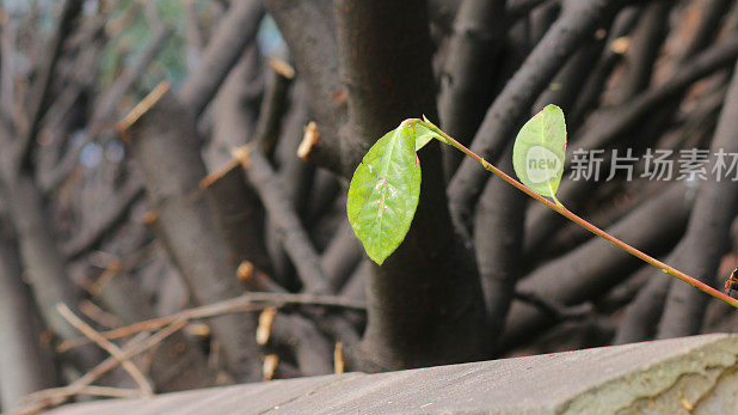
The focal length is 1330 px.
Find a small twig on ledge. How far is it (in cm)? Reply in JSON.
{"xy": [225, 310], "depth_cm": 72.4}
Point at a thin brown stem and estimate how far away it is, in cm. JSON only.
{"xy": [586, 224], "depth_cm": 45.1}
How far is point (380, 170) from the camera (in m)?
0.436
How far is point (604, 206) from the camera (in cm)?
100.0
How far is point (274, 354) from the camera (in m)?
0.755
